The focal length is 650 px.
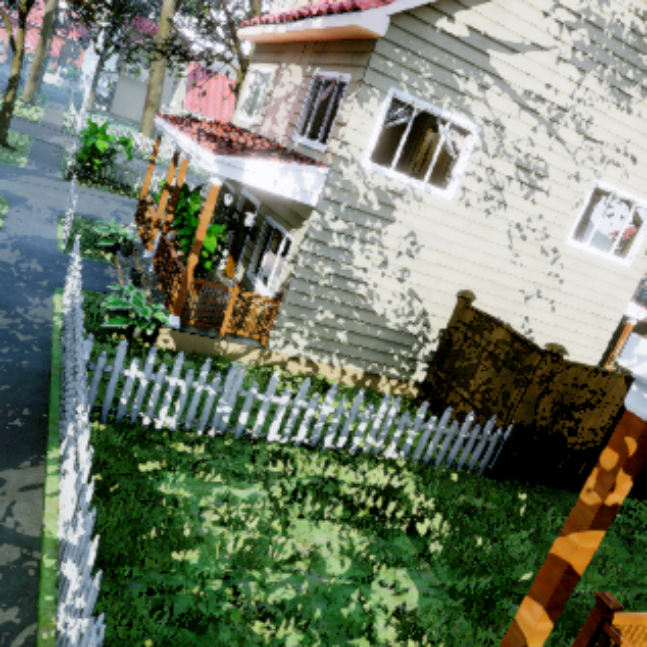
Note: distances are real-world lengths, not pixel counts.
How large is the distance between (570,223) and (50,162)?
2134 cm

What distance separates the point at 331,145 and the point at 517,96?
3.61 meters

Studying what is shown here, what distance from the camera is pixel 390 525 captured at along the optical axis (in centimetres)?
830

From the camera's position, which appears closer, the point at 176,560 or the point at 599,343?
the point at 176,560

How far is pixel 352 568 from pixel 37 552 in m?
3.30

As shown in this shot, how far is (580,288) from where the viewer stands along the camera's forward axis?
14.3 meters

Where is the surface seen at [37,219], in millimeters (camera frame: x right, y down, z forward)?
(-7544, -2731, 17318)

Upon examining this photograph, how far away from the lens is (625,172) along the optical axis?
13.6 m

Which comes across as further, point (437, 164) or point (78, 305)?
point (437, 164)

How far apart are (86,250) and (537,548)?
12.3 meters

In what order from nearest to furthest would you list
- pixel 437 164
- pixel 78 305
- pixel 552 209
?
pixel 78 305 < pixel 552 209 < pixel 437 164

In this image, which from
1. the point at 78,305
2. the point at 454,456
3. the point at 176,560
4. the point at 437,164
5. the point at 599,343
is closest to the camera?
the point at 176,560

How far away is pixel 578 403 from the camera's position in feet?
36.8

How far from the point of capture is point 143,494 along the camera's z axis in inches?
282

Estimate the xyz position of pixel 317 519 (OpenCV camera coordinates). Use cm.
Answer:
(-7, 236, 778)

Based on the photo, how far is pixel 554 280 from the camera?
14.0m

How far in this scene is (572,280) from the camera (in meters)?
14.2

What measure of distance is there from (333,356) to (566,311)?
18.0 ft

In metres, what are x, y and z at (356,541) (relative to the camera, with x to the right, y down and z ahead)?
(0.39, 2.64, 7.78)

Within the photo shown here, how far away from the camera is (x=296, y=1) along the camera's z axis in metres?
15.4

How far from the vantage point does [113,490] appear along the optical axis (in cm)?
713

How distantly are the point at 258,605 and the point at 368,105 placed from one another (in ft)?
27.2

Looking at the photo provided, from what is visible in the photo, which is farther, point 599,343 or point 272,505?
point 599,343
